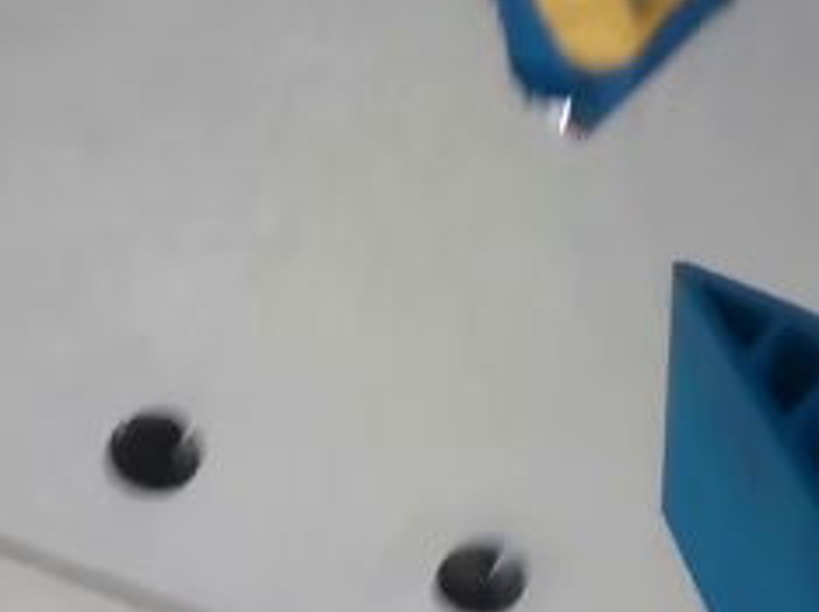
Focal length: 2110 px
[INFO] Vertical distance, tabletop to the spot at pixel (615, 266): 0.0cm
